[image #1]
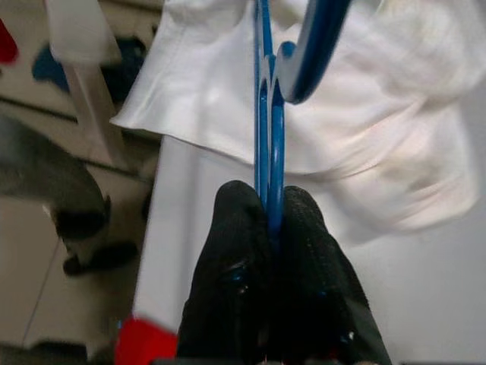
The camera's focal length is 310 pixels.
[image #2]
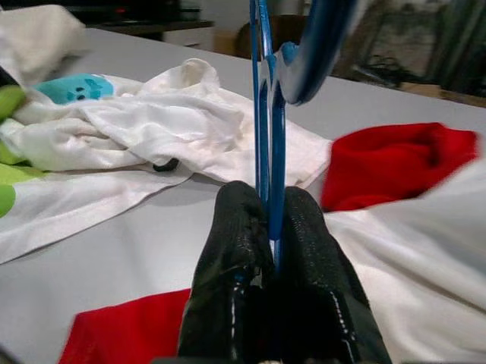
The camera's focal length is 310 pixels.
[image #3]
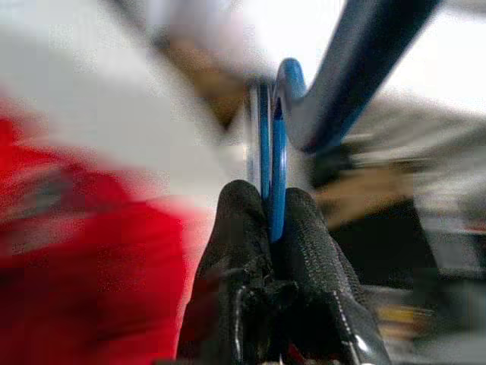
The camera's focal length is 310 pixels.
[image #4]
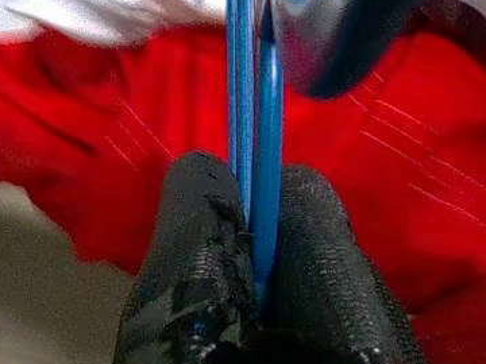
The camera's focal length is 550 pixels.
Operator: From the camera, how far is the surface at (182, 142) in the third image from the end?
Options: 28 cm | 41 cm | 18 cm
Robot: 28 cm
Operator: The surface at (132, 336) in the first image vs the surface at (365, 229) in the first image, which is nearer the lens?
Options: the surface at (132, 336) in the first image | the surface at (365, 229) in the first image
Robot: the surface at (132, 336) in the first image
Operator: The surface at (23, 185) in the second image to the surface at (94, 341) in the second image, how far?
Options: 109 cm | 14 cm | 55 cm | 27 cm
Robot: 14 cm
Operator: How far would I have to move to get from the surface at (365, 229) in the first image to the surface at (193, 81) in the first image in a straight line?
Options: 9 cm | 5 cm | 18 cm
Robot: 18 cm
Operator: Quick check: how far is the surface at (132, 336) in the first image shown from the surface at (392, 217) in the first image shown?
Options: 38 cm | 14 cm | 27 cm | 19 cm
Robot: 19 cm
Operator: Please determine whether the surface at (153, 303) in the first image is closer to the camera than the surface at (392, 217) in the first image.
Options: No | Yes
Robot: Yes
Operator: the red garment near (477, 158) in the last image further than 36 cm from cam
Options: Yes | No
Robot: No
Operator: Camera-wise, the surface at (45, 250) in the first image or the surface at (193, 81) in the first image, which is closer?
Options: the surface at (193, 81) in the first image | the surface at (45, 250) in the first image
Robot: the surface at (193, 81) in the first image
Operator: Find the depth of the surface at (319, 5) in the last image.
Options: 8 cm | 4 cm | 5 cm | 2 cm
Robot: 5 cm
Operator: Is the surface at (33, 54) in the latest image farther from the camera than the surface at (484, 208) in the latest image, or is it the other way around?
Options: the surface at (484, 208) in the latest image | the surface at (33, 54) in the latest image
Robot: the surface at (33, 54) in the latest image
